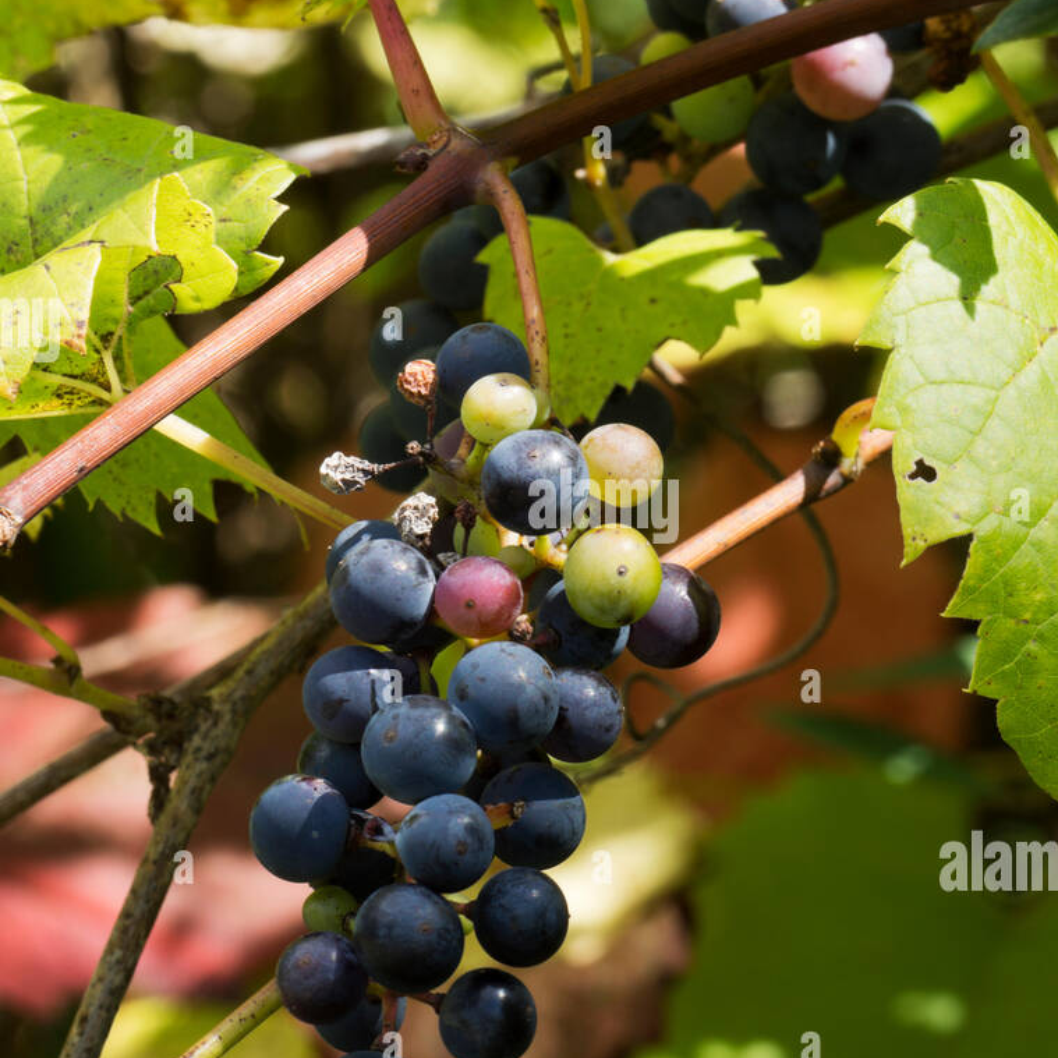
Any idea how far pixel (476,177) is from the dark purple grape at (356,689)? -> Around 6.8 centimetres.
How far do you reckon the bunch of grapes at (460,711) is from pixel (972,496)? -> Around 6.7 centimetres.
The dark purple grape at (356,689) is less than 40 centimetres from camera, true? Write 1 for yes and 0 for no. -> 1
how far is it pixel (430,944) to pixel (9,158) -> Around 12.9 centimetres.
